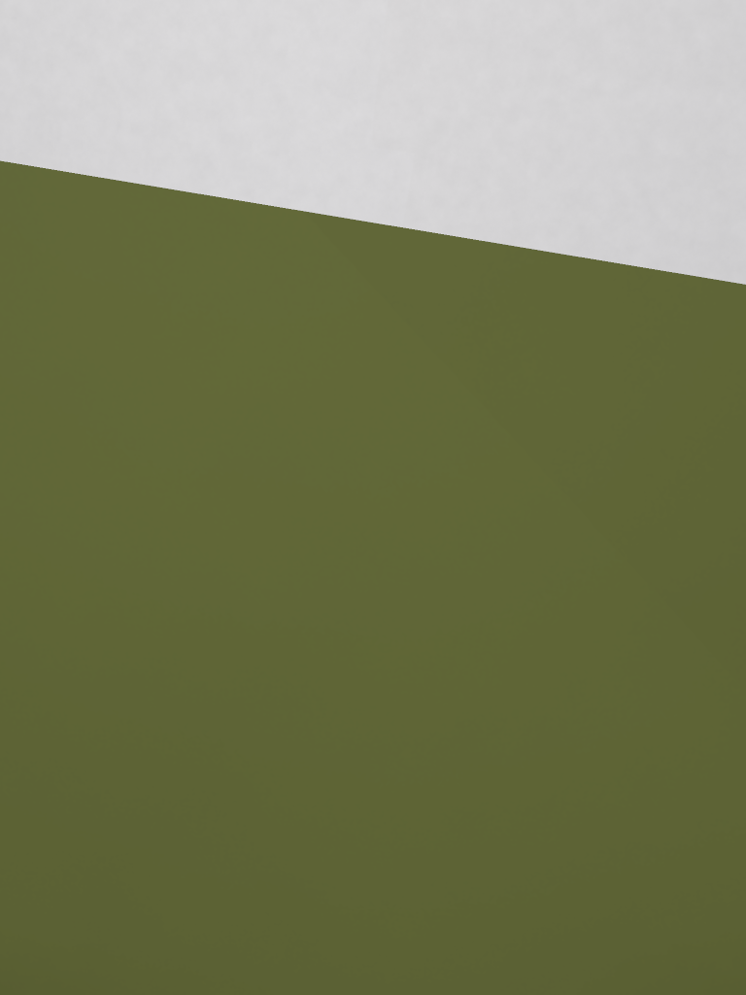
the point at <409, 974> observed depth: 17.0 centimetres
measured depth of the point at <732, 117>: 297.7 centimetres
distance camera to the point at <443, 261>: 14.4 centimetres
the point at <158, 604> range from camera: 15.8 centimetres
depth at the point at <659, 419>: 14.7 centimetres
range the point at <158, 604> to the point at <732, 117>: 325.4 centimetres
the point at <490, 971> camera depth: 16.9 centimetres
